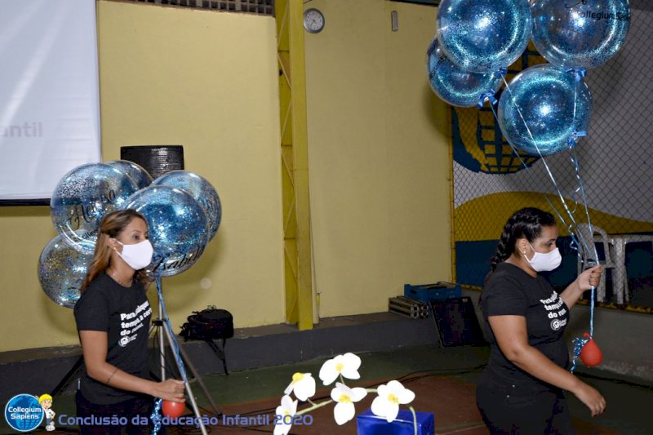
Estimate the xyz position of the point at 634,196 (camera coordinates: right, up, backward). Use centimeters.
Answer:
(378, 26, -758)

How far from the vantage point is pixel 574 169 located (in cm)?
721

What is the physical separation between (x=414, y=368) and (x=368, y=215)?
1765 millimetres

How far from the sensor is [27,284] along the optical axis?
16.6 ft

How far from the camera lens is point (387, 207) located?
6559 mm

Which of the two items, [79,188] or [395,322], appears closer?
[79,188]

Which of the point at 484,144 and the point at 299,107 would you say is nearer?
the point at 299,107

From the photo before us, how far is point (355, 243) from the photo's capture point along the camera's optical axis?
21.0ft

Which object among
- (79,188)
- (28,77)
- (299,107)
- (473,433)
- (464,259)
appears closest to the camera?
(79,188)

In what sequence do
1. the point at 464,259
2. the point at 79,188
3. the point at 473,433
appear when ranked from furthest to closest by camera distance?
1. the point at 464,259
2. the point at 473,433
3. the point at 79,188

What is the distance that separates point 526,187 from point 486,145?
27.6 inches

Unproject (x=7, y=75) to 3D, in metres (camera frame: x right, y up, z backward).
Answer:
(-2.37, 1.05, -4.59)

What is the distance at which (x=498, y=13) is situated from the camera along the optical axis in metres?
2.87

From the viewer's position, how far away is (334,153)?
20.6 ft

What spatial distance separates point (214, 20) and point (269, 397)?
342 cm

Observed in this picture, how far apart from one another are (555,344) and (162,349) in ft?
6.83

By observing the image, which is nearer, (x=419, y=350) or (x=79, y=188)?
(x=79, y=188)

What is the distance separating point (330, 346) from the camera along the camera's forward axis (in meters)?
5.80

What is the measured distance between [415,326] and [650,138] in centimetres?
396

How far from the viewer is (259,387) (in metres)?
4.88

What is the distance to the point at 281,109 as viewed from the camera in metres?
5.97

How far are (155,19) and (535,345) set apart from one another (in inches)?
180

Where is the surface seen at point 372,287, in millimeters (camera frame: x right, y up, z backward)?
(484, -736, -6477)
